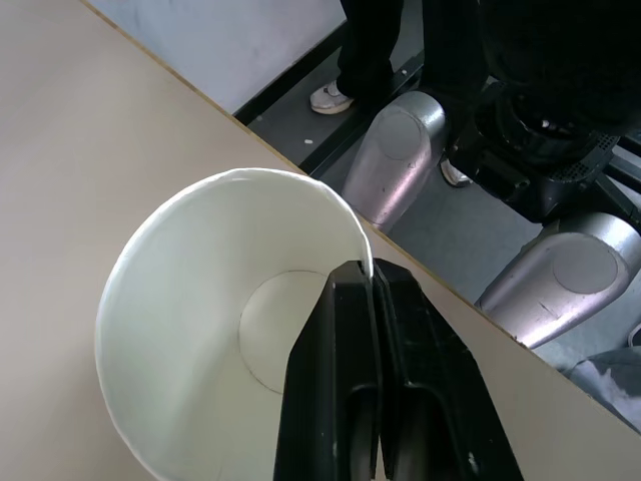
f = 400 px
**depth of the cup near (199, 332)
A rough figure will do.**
13cm or so.

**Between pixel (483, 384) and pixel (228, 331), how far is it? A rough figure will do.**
That's roughly 10cm.

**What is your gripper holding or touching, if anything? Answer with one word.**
Cup

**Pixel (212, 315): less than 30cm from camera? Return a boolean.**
true

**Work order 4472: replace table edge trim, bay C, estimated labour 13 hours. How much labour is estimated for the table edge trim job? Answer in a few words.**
13 hours

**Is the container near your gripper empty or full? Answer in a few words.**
It is empty

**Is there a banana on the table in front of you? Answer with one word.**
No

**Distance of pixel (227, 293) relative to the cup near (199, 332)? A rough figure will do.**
About 2cm.

